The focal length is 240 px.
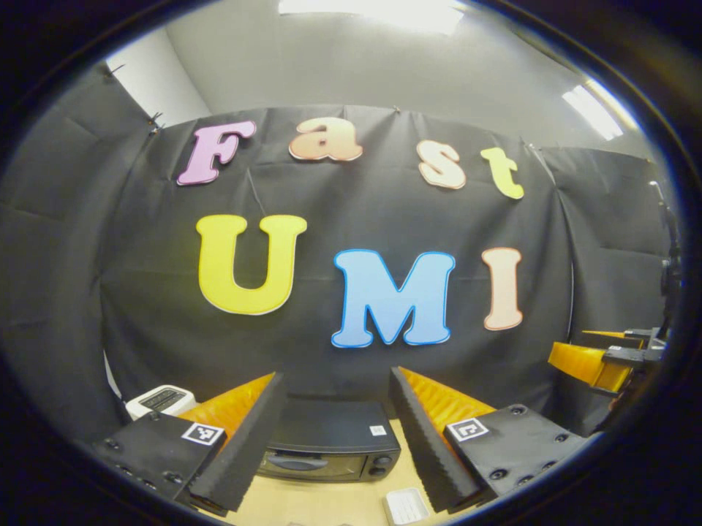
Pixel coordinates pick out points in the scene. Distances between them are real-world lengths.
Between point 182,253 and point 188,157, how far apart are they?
0.496 metres

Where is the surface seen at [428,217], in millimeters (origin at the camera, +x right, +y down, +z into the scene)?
(265, -177, 757)

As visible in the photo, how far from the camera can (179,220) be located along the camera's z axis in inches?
25.80

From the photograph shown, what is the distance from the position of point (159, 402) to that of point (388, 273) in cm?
79.8

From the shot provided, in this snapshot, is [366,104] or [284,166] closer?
[284,166]

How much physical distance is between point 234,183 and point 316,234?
1.235 feet

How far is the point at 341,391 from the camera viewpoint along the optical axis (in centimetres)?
63.4

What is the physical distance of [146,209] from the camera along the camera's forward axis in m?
0.644

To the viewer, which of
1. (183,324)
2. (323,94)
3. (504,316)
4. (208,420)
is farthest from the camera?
(323,94)

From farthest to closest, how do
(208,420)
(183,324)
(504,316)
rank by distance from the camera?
(504,316) → (183,324) → (208,420)

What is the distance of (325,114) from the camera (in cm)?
81.4

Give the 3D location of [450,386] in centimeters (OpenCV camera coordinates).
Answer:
(36.2, 48.8, 66.8)

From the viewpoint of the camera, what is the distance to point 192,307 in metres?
0.609

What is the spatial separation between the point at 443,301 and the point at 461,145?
785mm

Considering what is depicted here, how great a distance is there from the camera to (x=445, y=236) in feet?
2.460

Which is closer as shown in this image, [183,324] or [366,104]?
[183,324]

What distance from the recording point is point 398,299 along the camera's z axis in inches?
26.90

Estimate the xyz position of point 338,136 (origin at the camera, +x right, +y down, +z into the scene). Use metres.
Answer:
(-0.036, -0.559, 0.790)

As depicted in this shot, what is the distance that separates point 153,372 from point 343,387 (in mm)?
754

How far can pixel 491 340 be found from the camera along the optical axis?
0.690m

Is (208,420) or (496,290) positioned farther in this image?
(496,290)

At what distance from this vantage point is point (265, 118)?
0.785m

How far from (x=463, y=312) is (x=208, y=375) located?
88.4 cm
